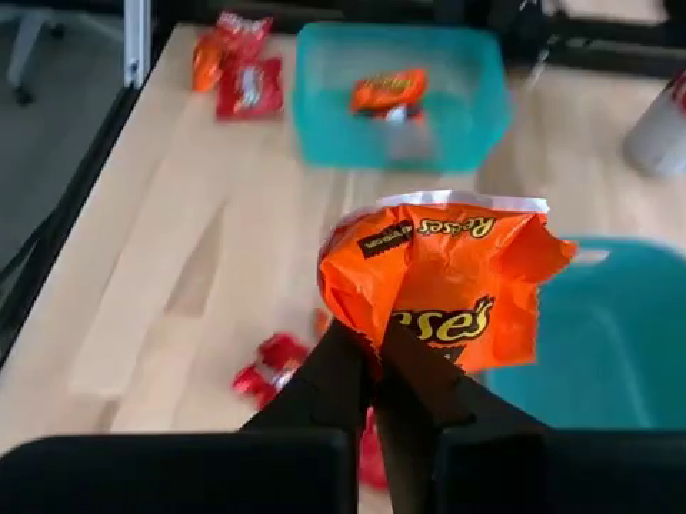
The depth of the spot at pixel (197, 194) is 41.3 centimeters.
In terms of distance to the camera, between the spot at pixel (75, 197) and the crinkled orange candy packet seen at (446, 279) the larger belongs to the spot at pixel (75, 197).
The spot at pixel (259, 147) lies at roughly 44.5 centimeters from the camera.
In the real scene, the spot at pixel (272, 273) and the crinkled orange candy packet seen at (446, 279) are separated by 28.6 centimeters, point to point.
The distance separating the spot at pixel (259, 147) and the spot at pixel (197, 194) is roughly 7.7 centimeters.
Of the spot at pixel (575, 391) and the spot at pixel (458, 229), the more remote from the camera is the spot at pixel (575, 391).
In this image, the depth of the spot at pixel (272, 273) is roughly 37.9 centimeters.
